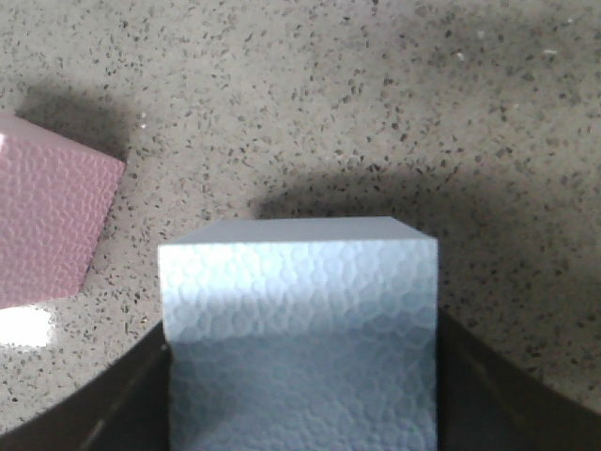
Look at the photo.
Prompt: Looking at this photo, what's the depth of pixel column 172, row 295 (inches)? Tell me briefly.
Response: 4.0 inches, roughly.

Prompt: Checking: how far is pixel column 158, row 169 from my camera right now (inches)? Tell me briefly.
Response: About 7.5 inches from the camera.

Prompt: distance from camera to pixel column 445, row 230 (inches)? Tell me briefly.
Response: Estimated at 6.4 inches.

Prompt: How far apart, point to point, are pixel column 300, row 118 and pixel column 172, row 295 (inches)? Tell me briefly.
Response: Looks like 3.8 inches.

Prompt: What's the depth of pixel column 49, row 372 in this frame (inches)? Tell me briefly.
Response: Close to 7.8 inches.

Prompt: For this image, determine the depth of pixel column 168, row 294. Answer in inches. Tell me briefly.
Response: Estimated at 4.0 inches.

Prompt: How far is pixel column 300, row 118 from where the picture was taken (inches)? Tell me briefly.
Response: Maybe 7.0 inches.

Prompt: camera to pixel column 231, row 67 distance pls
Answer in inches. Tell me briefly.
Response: Roughly 7.2 inches from the viewpoint.

